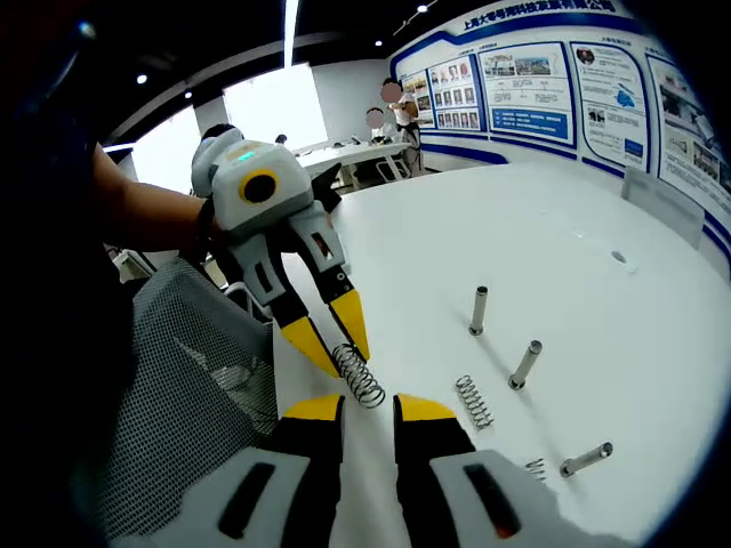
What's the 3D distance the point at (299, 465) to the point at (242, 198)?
~151 millimeters
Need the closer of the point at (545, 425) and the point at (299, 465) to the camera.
the point at (299, 465)
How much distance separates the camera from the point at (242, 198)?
~137 millimeters
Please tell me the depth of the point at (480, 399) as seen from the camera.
~179 millimeters
